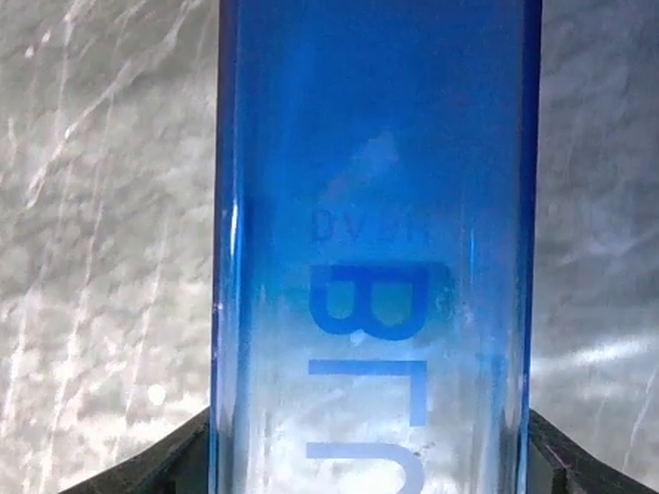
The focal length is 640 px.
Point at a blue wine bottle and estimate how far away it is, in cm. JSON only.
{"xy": [371, 213], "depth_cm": 11.6}
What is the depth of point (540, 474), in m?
0.114
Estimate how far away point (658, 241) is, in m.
0.186
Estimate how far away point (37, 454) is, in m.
0.294
